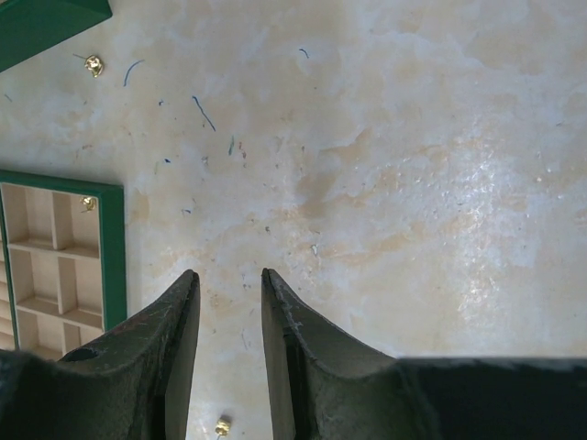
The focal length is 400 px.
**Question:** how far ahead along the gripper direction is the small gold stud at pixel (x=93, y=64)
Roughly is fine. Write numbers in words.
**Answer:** six inches

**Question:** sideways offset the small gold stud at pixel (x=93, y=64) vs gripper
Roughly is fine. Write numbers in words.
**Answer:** left three inches

